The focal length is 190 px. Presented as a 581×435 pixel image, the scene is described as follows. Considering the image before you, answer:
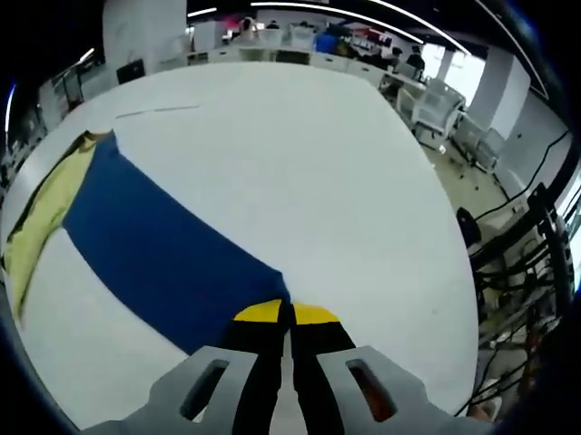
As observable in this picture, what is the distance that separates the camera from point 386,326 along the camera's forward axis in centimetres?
11.6

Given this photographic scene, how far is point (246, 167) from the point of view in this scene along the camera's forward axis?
20.2cm

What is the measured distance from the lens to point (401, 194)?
20.3 centimetres

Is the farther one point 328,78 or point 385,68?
point 385,68

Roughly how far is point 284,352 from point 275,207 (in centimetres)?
12.0

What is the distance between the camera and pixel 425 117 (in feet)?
4.135

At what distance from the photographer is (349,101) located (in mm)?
388

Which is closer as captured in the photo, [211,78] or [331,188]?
[331,188]

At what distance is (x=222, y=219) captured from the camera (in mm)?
160

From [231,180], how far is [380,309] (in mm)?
180

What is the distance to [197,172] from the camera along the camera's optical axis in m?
0.193

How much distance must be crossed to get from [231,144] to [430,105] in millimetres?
1962

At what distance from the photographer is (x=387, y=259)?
15.0 cm

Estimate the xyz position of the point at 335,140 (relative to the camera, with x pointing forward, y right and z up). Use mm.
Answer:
(256, 70, 113)

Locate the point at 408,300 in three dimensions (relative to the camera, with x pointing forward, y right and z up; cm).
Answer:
(12.8, 10.3, -7.0)

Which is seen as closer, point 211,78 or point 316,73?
point 211,78

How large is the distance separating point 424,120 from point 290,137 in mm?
1815

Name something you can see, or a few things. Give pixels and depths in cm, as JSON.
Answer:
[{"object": "white table", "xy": [344, 181], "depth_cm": 20.3}, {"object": "blue sleeve", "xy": [154, 258], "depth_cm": 12.7}]
